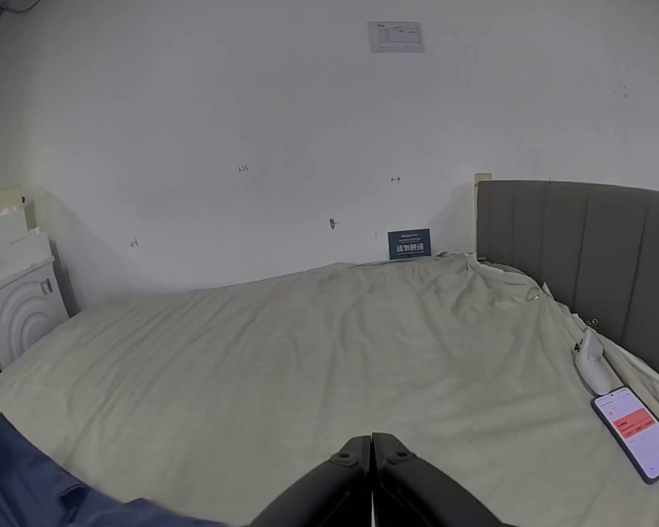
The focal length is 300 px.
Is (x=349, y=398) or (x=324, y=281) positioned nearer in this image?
(x=349, y=398)

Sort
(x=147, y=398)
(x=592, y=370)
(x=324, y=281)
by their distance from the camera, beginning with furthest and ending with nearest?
(x=324, y=281), (x=147, y=398), (x=592, y=370)

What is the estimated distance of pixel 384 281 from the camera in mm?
895

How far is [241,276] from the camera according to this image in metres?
1.276

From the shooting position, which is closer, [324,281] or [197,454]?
[197,454]

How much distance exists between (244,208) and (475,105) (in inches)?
41.35

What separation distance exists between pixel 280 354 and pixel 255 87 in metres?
1.062

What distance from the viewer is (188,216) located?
1.227 meters

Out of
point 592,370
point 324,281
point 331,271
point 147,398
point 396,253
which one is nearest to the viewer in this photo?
point 592,370

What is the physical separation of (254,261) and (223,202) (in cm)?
28.5

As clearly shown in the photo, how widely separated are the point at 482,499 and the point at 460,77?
136.6cm

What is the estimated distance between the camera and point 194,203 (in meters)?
1.213

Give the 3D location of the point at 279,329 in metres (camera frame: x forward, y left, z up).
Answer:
(0.689, 0.122, -0.153)

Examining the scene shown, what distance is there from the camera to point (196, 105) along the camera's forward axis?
1.108 m

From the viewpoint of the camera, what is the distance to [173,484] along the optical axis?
286 millimetres

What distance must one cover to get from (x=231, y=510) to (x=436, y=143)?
1.263 metres

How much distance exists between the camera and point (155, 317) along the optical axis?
93.3cm

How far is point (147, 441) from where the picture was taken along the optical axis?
365 mm

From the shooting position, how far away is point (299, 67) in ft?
3.453

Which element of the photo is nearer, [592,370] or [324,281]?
[592,370]

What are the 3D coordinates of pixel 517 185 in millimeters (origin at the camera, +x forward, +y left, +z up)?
(714, -521, 244)

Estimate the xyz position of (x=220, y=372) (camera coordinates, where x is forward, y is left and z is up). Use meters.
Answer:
(0.538, 0.222, -0.206)

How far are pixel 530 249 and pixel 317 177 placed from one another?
2.690 feet
